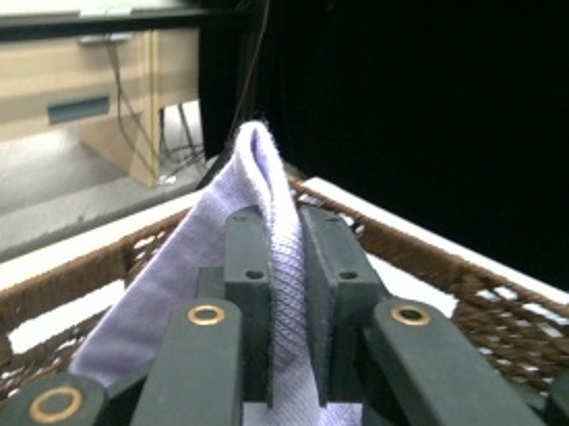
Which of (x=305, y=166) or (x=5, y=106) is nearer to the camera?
(x=5, y=106)

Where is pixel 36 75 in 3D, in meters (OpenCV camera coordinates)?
(-0.735, -0.409, 1.260)

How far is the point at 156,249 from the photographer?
30.6 cm

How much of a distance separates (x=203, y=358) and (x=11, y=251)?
1.54m

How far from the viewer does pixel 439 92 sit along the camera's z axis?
1276mm

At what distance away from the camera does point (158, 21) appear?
1.23m

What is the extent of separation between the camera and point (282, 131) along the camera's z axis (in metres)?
1.67

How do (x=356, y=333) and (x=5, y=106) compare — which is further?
(x=5, y=106)

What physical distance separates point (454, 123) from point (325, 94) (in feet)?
1.44

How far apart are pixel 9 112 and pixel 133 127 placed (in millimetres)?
455

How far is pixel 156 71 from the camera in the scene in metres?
1.54

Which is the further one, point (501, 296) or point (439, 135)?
point (439, 135)

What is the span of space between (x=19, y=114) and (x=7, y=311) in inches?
50.21

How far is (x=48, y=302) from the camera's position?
252 mm

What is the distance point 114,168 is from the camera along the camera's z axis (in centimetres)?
187.4

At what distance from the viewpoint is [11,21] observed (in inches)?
39.13

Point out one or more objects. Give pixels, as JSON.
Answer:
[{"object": "lilac cloth", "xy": [152, 305]}]

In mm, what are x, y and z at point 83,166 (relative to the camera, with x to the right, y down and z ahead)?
(-862, -201, 1849)
